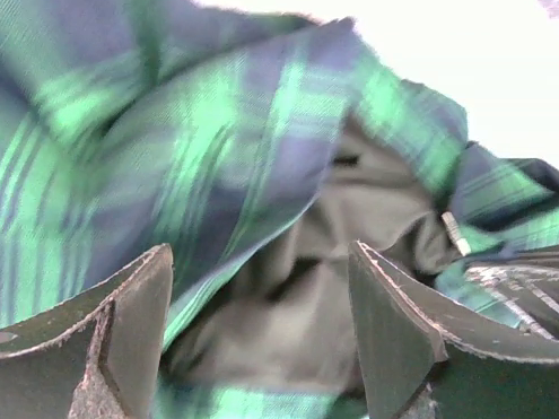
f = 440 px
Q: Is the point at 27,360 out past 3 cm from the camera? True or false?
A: true
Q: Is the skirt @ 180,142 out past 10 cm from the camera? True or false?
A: true
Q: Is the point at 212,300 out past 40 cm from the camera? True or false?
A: false
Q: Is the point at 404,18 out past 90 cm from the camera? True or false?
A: false
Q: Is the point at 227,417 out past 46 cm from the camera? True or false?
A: false
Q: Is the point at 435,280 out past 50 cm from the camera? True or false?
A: false
